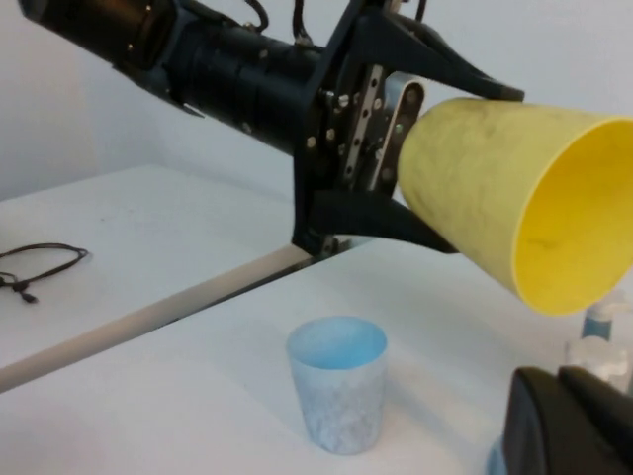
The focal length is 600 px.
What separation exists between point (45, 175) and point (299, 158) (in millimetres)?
1127

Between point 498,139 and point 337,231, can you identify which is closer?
point 498,139

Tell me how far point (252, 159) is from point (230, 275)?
295 millimetres

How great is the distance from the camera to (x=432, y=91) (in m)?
0.683

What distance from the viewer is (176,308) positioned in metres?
0.737

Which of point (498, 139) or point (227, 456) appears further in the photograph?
point (227, 456)

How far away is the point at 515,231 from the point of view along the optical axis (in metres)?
0.193

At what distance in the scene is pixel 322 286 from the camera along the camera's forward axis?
2.289 ft

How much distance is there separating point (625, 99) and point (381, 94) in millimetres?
371

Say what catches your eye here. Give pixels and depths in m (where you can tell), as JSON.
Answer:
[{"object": "white table", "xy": [199, 387], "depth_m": 0.550}, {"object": "cup", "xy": [495, 189], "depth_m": 0.203}, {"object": "stand peg", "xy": [595, 332]}]

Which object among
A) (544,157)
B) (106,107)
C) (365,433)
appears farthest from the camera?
(106,107)

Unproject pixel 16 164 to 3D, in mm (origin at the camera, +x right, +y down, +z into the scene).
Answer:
(-607, -175, 1233)

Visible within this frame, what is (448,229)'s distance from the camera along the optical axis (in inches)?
9.18

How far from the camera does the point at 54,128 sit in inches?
49.46

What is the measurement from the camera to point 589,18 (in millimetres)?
550

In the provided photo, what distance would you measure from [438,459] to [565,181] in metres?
0.278

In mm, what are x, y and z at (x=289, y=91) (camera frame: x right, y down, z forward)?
(-12, -78, 296)

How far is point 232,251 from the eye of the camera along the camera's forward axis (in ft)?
2.715
